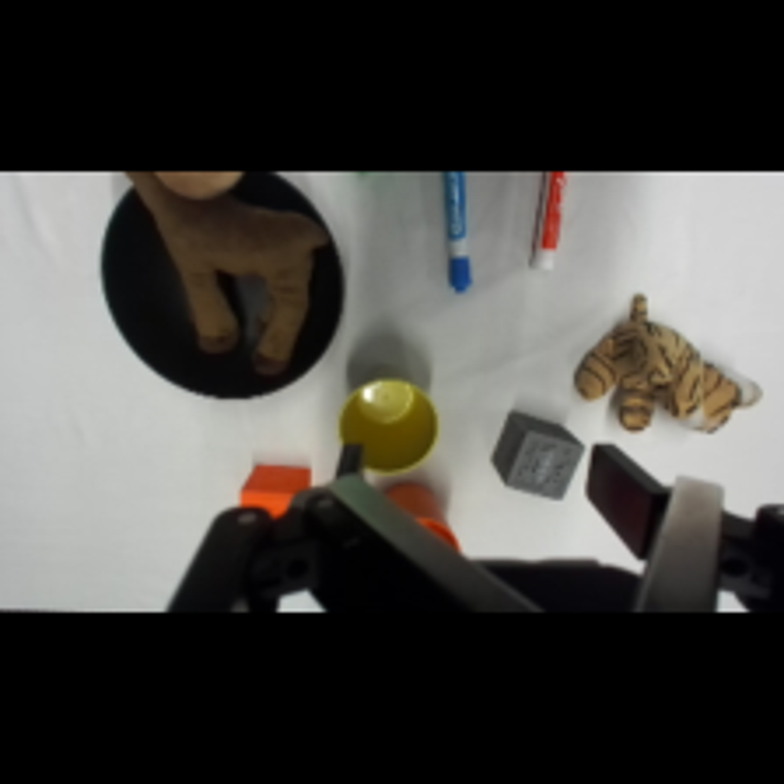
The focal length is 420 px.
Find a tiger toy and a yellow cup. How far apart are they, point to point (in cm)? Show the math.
Tiger toy: pixel (663, 376), depth ≈ 37.1 cm
Yellow cup: pixel (390, 425), depth ≈ 40.9 cm
Difference across the image ≈ 24.4 cm
Depth difference = 40.9 − 37.1 = 3.8 cm
Distance = √(difference across the image² + depth difference²) = √(24.4² + 3.8²) = 24.7 cm
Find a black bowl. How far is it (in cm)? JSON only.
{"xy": [148, 323], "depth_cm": 35.8}
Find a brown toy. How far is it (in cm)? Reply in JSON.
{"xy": [236, 264], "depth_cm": 28.9}
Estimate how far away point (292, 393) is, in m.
0.404
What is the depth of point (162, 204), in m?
0.266
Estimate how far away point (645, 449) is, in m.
0.434
